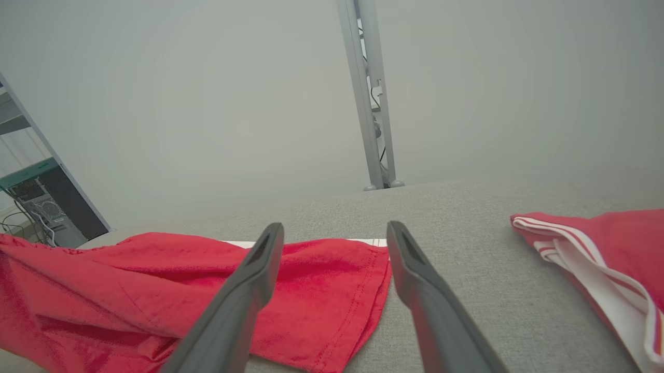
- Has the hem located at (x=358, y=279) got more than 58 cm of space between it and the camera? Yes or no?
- No
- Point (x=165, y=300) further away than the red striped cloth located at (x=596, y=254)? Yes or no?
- Yes
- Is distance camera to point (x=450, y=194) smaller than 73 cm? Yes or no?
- Yes
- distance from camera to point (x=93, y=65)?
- About 63.9 cm
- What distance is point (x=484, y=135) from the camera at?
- About 60.9 cm
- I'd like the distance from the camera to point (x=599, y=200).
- About 26.3 cm
